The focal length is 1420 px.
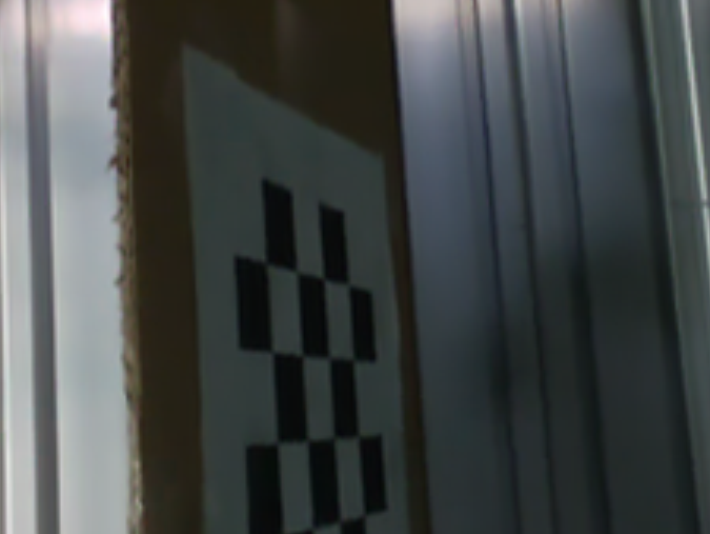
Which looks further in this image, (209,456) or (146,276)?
(209,456)

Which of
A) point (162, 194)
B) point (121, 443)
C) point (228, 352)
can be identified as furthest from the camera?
point (121, 443)

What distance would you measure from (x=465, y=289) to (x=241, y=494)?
0.771ft

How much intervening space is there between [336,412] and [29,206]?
0.644 ft

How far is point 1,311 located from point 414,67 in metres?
0.21

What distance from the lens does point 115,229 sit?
0.64 metres

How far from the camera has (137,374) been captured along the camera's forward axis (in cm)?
37.4

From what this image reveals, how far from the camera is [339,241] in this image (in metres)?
0.55

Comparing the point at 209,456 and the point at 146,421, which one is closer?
the point at 146,421

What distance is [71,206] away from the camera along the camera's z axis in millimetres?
640

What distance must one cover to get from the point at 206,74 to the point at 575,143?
261 millimetres

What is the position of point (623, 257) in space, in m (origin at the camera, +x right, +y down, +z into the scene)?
(0.123, -0.004, 0.649)

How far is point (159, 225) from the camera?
39.3cm

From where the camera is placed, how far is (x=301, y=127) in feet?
1.71

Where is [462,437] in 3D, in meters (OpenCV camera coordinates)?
(0.048, 0.075, 0.636)

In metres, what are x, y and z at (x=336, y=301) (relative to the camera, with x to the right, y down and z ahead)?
(-0.007, 0.013, 0.538)

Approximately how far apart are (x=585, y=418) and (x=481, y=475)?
0.05 meters

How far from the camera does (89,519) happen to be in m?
0.62

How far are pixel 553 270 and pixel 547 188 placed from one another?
0.04 m

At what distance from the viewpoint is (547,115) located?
2.150 ft

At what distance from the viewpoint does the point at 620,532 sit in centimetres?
63.4

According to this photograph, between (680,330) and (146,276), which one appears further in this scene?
(680,330)

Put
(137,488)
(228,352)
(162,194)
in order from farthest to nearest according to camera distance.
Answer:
(228,352) → (162,194) → (137,488)
